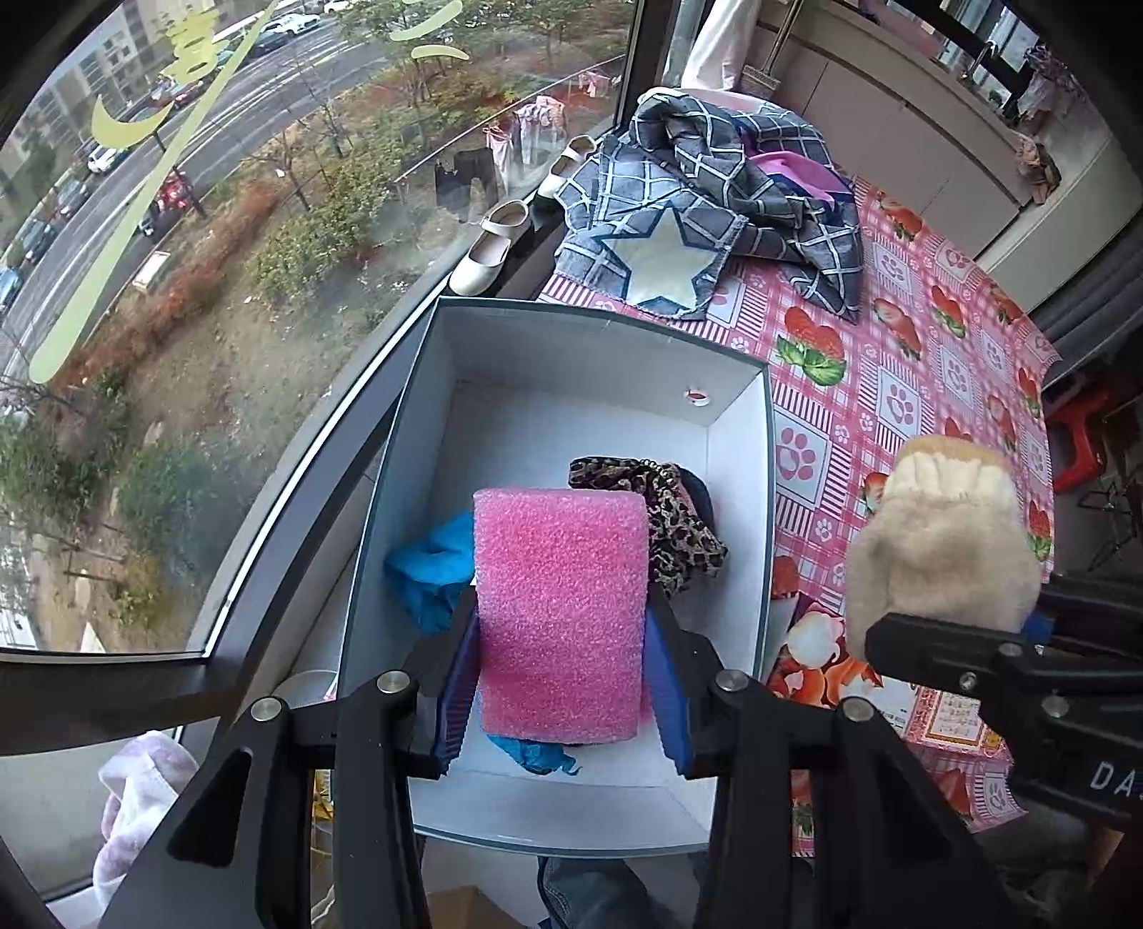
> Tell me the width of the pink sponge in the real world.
41 millimeters
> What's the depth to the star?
350 millimeters
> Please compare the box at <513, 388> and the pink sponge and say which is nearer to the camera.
the pink sponge
